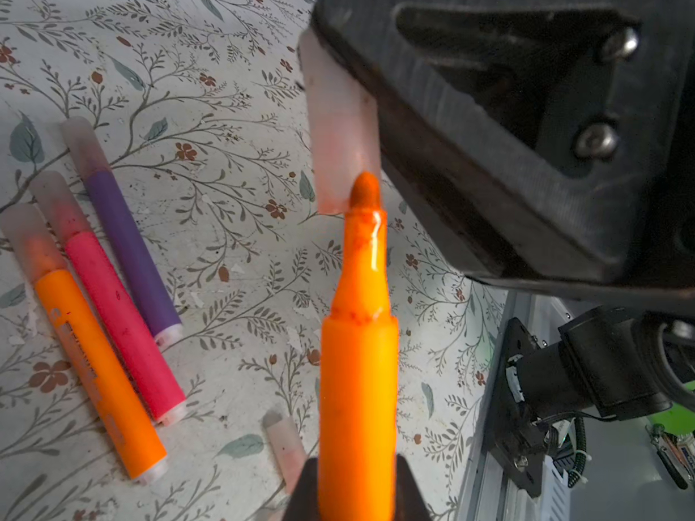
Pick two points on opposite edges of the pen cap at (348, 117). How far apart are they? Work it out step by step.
Actual size ~ 1.5 cm
Endpoints: (308, 123), (377, 114)
Size in pixels = sqrt((377 - 308)**2 + (123 - 114)**2) = 70 px
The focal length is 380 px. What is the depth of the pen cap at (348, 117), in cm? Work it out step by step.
Distance from the camera = focal length * actual size / size in pixels = 380 * 1.5 / 70 = 8.1 cm
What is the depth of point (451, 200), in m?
0.102
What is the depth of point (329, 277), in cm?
31.0
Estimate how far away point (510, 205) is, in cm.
8.0
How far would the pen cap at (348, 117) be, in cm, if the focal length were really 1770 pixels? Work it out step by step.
Distance from the camera = focal length * actual size / size in pixels = 1770 * 1.5 / 70 = 37.9 cm
